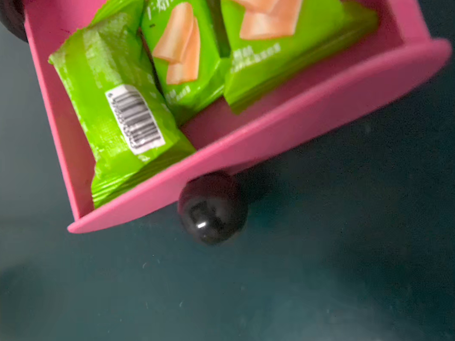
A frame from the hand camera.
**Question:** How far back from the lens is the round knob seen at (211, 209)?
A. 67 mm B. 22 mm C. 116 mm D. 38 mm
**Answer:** C. 116 mm

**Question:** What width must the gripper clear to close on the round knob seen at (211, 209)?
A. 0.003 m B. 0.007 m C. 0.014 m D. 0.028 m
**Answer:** D. 0.028 m

